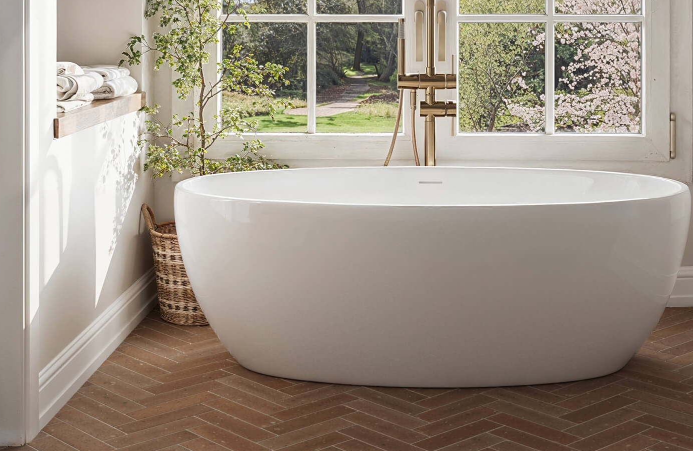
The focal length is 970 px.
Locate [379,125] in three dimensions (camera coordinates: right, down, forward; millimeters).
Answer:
(135, -409, 3999)

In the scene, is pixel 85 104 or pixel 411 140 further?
pixel 411 140

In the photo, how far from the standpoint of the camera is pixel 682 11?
3753mm

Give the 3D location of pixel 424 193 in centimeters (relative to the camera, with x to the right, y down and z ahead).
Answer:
(29, -12, 364)

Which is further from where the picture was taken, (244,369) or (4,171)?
(244,369)

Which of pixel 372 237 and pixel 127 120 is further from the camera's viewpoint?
pixel 127 120

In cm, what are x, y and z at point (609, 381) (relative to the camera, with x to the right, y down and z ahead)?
(79, 47, 289)

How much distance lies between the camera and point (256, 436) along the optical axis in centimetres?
252

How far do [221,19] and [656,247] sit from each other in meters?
2.04

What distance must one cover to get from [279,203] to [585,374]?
1.05m

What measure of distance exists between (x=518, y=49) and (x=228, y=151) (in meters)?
1.23

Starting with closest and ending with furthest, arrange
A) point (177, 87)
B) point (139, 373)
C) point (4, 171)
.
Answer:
1. point (4, 171)
2. point (139, 373)
3. point (177, 87)

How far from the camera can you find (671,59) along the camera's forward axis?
3.79m

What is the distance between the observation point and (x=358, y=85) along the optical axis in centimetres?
397

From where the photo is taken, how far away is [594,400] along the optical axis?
8.96 feet

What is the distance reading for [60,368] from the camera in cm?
277

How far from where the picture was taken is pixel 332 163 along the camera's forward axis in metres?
3.92

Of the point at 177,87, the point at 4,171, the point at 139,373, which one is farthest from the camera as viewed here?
the point at 177,87

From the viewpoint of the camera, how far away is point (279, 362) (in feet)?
9.66

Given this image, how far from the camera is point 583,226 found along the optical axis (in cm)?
265

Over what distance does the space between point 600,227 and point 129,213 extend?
1.77 m

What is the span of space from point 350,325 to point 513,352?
48 cm

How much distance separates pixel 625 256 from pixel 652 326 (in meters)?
0.35
